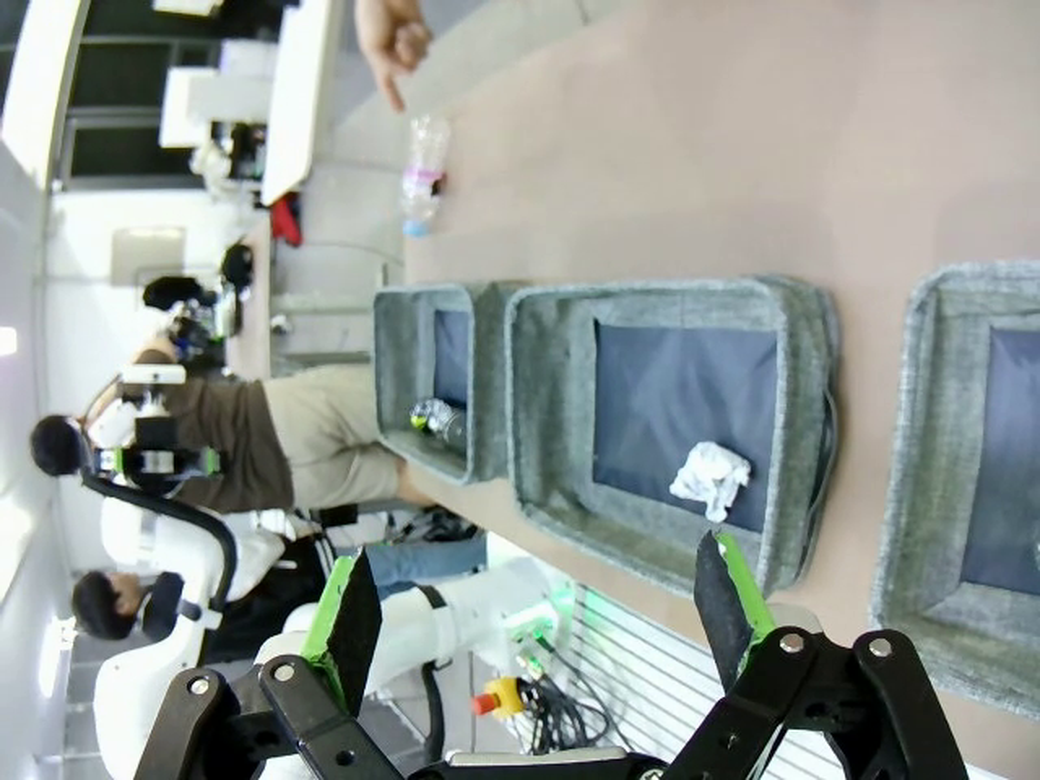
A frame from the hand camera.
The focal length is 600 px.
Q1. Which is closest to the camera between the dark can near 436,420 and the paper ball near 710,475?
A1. the paper ball

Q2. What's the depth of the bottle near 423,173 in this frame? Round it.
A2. 31 inches

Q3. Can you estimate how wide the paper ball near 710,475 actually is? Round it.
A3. 2 inches

